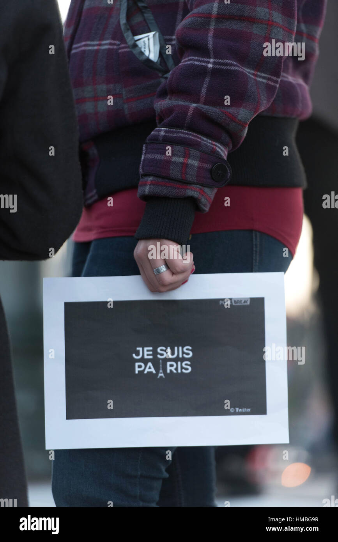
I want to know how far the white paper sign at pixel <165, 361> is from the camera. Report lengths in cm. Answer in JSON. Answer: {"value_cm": 101.8}
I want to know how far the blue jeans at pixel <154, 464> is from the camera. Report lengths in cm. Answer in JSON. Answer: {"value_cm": 102.8}
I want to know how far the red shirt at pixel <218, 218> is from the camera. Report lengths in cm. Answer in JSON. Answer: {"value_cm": 101.4}
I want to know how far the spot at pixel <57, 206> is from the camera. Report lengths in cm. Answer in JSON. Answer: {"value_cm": 92.0}
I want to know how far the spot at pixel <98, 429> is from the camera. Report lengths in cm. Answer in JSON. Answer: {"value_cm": 102.2}
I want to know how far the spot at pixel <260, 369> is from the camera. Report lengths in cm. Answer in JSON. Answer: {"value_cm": 102.4}
